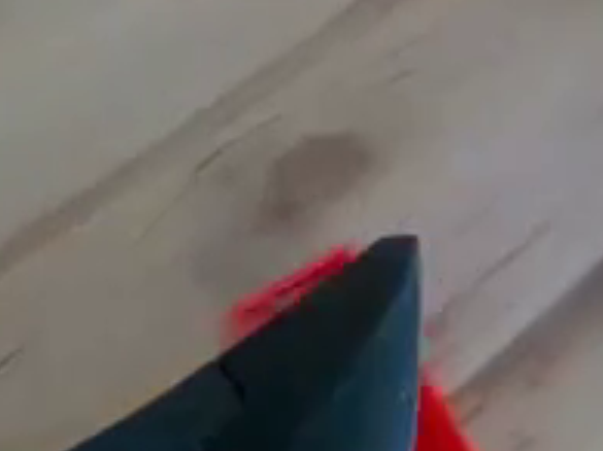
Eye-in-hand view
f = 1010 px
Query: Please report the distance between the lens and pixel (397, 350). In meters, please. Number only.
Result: 0.09
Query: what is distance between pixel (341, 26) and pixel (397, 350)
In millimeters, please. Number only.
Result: 193
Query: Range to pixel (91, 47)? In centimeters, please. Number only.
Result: 26
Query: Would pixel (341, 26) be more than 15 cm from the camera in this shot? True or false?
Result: true
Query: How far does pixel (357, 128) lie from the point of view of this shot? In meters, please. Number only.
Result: 0.27
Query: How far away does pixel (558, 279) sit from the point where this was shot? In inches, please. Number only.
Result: 11
